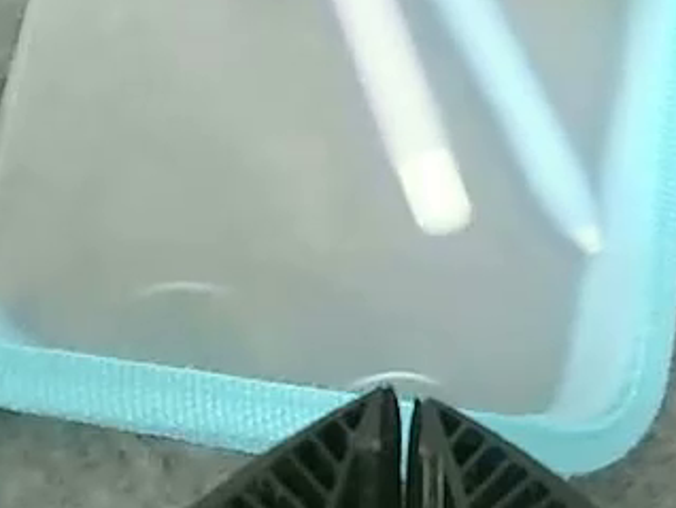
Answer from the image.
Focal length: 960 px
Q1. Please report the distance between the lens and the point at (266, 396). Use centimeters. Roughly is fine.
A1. around 16 cm

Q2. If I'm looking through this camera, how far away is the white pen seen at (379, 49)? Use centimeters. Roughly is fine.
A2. around 19 cm

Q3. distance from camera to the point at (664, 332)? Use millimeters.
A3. around 172 mm

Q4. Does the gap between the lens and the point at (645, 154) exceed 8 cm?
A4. yes

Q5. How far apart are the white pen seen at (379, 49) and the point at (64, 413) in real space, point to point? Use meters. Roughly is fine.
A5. around 0.09 m

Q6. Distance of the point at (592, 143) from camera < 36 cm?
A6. yes

